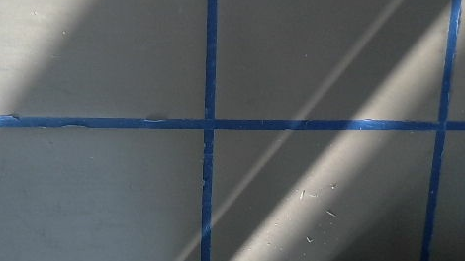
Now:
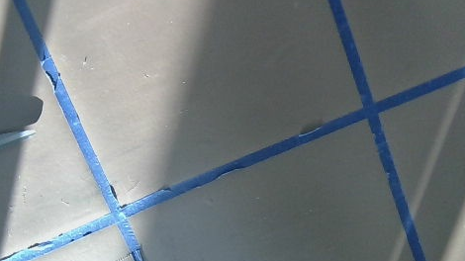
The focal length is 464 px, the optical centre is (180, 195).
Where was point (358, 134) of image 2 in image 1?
[192, 139]
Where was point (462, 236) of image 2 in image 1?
[244, 257]
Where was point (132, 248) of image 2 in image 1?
out of view
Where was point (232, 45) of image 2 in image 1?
[116, 20]
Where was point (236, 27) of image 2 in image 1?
[125, 7]
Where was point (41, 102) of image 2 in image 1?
out of view
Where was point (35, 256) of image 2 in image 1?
out of view
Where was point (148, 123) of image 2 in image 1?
[21, 53]
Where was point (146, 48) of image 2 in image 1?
out of view
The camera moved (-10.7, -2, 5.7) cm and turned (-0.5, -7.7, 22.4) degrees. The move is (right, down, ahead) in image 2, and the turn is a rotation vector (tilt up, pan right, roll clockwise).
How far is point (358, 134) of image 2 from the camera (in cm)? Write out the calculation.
Same point in image 1: (192, 139)
Lens distortion: small
With the camera's turn undone = (192, 139) rotated by (0.5, 7.7, -22.4) degrees = (230, 122)
Disparity in x = 230 − 358 = -128 px
Pixels from centre = 230 − 180 = 50 px
Depth = (focal length × move right − pixels from centre × move ahead) / disparity = (464 × (-10.7) − 50 × 5.7) / (-128) = (-4964.8 − 285) / (-128) = -5249.8 / (-128) = 41.0 cm
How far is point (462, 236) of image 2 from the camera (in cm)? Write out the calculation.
Same point in image 1: (244, 257)
Lens distortion: small
With the camera's turn undone = (244, 257) rotated by (0.5, 7.7, -22.4) degrees = (326, 213)
Disparity in x = 326 − 462 = -136 px
Pixels from centre = 326 − 180 = 146 px
Depth = (focal length × move right − pixels from centre × move ahead) / disparity = (464 × (-10.7) − 146 × 5.7) / (-136) = (-4964.8 − 832.2) / (-136) = -5797 / (-136) = 42.6 cm
